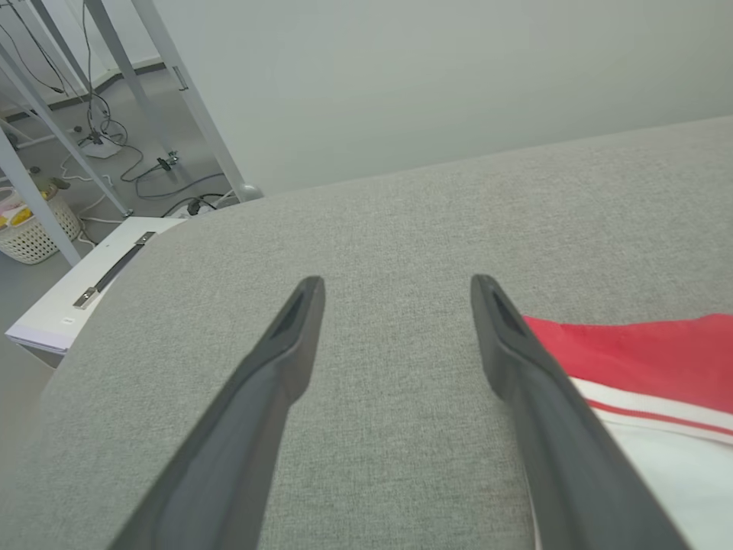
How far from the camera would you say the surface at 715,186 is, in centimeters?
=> Approximately 27.7 cm.
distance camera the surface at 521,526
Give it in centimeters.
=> 16.8 cm from the camera.
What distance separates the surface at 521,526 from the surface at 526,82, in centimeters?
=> Around 56.5 cm, point to point.
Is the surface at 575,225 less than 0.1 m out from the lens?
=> no
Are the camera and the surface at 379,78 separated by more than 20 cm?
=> yes
